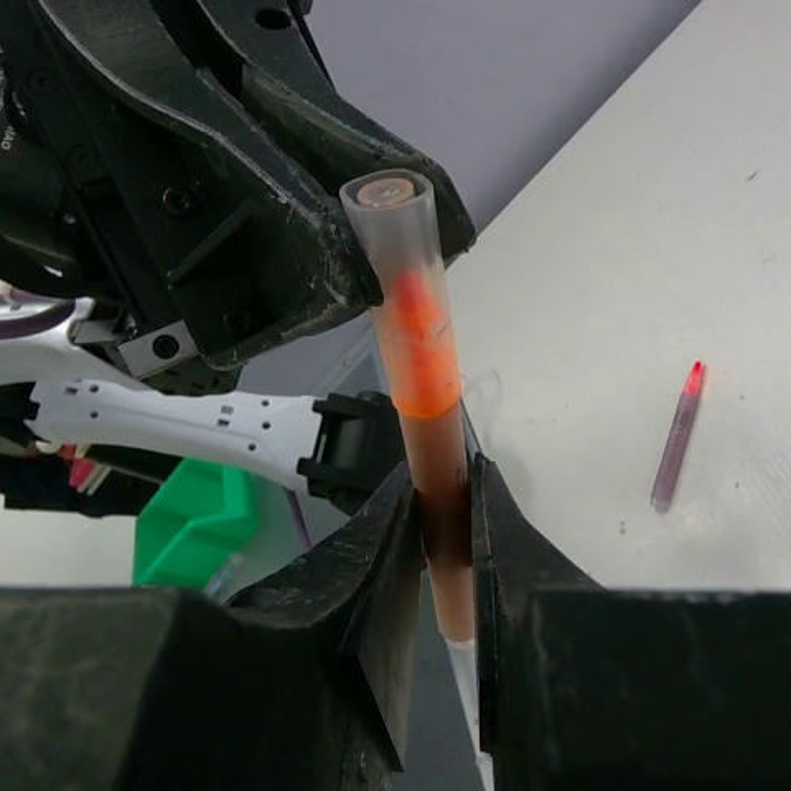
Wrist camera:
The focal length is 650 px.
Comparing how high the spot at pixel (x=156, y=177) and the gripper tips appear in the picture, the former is higher.
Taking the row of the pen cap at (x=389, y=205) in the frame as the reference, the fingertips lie below it.
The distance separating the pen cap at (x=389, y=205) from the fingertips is 7.5 centimeters.
